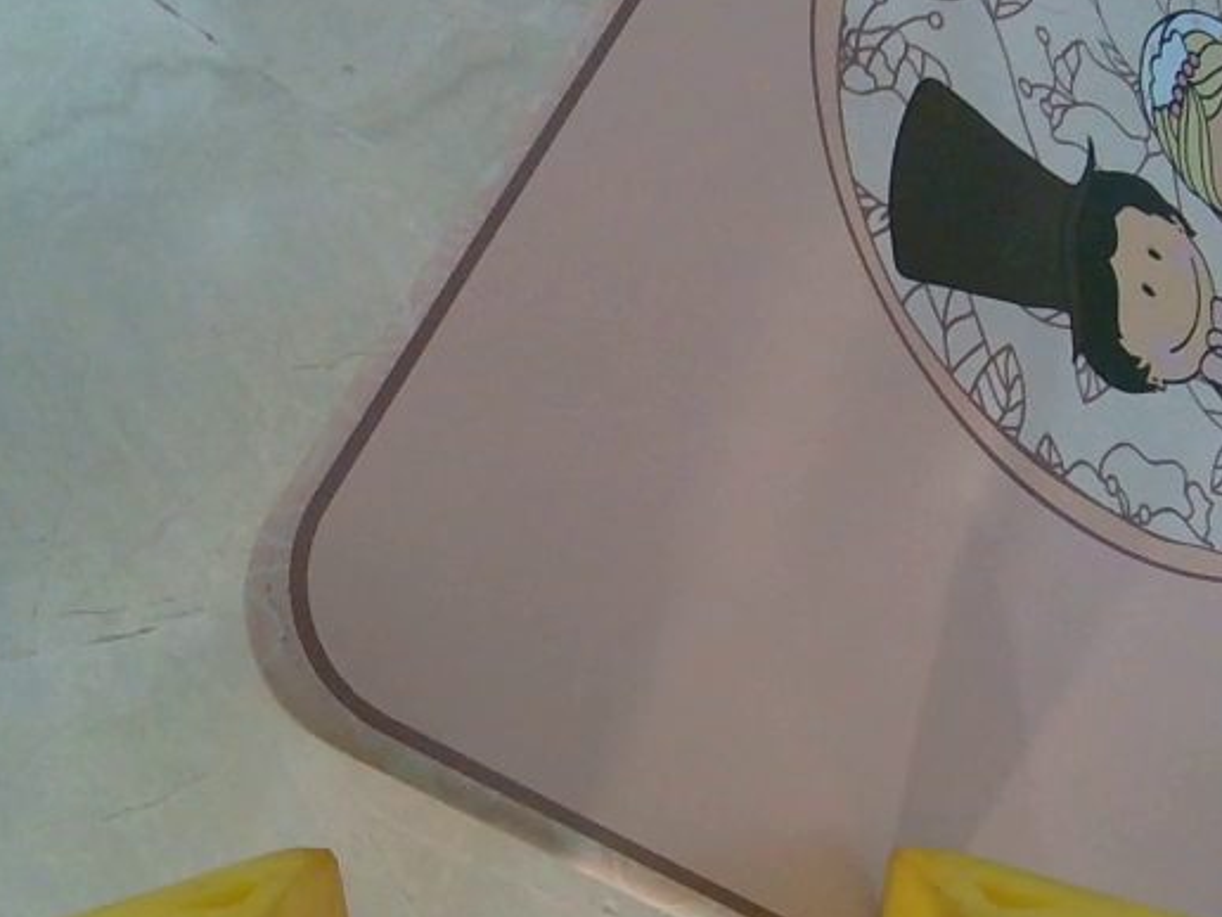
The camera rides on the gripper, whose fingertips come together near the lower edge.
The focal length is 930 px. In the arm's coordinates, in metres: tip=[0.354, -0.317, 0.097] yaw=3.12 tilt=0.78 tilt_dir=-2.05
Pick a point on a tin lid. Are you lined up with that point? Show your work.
Tin lid: at (690, 591)
Going straight down, the gripper lands at: (612, 900)
Offset right in the image ≈ 0.010 m
Offset up in the image ≈ 0.032 m
Image right, in the arm's axes = (cos(yaw), sin(yaw)) = (cos(3.12), sin(3.12)) = (-1.000, 0.022)
Image up, in the arm's axes = (-sin(yaw), cos(yaw)) = (-0.022, -1.000)
Move = offset right × image right + offset up × image up = 0.010 × (-1.000, 0.022) + 0.032 × (-0.022, -1.000) = (-0.011, -0.032) m
Target = tip + move = (0.354, -0.317) + (-0.011, -0.032) = (0.343, -0.349) m
Length of the move = √((-0.011)² + (-0.032)²) = 0.034 m
Lined up (within 0.02 m)? 0.034 ≥ 0.02, so no
